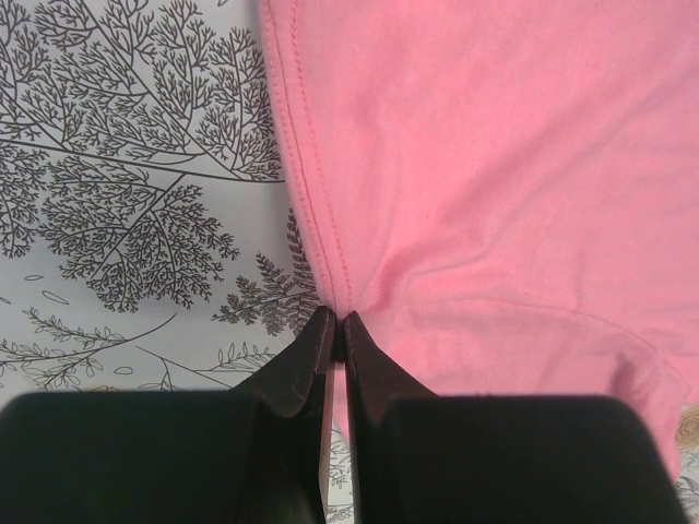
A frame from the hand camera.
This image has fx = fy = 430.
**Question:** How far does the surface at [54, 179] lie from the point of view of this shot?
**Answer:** 0.133 m

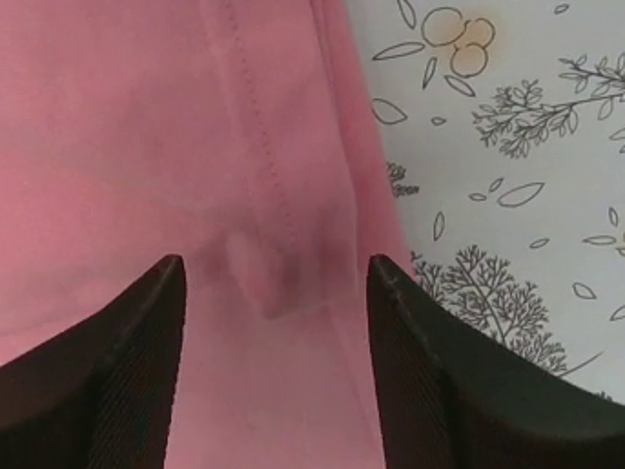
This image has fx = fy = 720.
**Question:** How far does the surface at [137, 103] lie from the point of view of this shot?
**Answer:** 0.162 m

